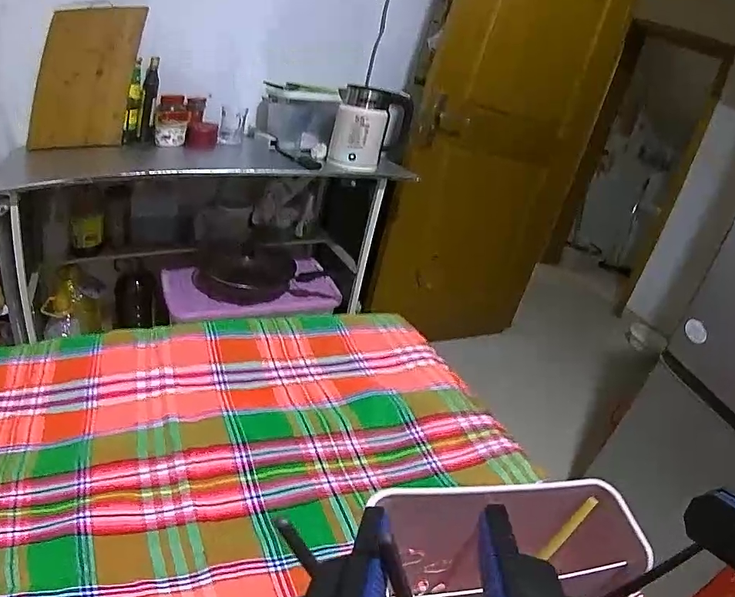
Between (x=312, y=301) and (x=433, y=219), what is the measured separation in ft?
1.694

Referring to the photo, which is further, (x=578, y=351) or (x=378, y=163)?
(x=578, y=351)

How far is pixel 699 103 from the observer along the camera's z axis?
2.396 meters

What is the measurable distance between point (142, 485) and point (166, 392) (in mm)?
124

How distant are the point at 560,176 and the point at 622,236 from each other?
224.2 cm

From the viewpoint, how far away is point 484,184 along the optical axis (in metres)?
1.635

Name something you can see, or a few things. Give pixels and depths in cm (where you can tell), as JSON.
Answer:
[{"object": "white rectangular utensil holder", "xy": [624, 524], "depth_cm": 20.9}, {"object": "pale wooden chopstick", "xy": [566, 531]}, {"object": "plaid tablecloth", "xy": [131, 470], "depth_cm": 32.5}]

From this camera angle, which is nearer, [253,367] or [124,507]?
[124,507]

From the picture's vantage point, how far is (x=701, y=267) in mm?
2224

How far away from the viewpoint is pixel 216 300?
4.302 feet

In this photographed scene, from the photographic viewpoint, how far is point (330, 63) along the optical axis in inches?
59.37

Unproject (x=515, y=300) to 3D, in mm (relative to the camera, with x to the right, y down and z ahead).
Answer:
(674, -1, 2108)

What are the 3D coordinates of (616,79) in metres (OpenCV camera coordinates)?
(1.619, -1.619, 2.729)

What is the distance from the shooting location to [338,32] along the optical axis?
4.768 feet

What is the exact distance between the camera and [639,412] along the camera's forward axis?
3.300ft

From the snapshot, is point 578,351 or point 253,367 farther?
point 578,351

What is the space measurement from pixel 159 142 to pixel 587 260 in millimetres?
3136

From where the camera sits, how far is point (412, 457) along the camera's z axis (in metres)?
0.406
